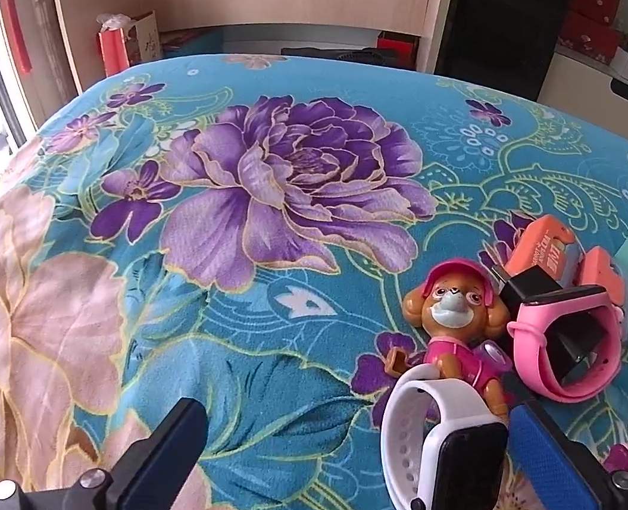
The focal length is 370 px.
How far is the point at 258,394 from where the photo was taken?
0.15 m

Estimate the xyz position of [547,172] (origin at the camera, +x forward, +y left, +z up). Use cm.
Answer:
(25.6, -19.2, 7.5)

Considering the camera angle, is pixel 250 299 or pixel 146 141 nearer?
pixel 250 299

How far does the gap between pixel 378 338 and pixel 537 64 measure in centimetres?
127.4

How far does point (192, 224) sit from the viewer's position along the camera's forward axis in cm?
21.2

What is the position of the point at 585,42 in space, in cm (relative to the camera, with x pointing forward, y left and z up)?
(94.5, -99.8, 87.5)

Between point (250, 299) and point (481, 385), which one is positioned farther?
point (250, 299)

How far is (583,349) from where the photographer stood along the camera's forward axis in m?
0.12

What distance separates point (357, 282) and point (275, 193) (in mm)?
84

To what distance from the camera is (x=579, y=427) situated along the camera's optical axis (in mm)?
129

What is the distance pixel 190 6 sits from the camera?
121.2 cm

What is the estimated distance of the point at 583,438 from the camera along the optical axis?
0.410 ft

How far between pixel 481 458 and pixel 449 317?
0.07 meters

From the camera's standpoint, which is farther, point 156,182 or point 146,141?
point 146,141

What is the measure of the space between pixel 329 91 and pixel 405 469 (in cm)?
31.7

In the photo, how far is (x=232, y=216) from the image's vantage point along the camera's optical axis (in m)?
0.22

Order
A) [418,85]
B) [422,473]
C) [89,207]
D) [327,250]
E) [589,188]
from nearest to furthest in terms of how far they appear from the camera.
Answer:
[422,473]
[327,250]
[89,207]
[589,188]
[418,85]

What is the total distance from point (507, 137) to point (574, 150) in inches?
3.15

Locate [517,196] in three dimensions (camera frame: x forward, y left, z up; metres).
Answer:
(0.236, -0.147, 0.046)

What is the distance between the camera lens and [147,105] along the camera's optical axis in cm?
32.4

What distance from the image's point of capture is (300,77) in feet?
1.14

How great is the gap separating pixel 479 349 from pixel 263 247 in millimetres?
124

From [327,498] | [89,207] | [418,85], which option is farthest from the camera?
[418,85]
